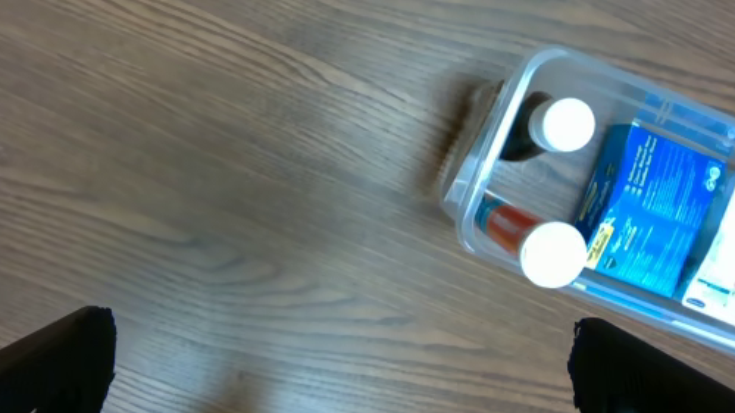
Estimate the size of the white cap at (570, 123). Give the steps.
Physical span ~ 3.4 cm
Endpoints: (529, 130), (594, 120)
Span in the image = sqrt((594 - 529)**2 + (130 - 120)**2) = 66 px
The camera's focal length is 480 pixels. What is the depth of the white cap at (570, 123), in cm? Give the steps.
Depth = focal length * physical span / span in the image = 480 * 3.4 / 66 = 24.7 cm
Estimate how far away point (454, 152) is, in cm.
37.7
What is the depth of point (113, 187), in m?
0.36
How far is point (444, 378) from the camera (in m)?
0.39
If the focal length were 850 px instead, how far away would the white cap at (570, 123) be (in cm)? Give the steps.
Depth = focal length * physical span / span in the image = 850 * 3.4 / 66 = 43.8 cm
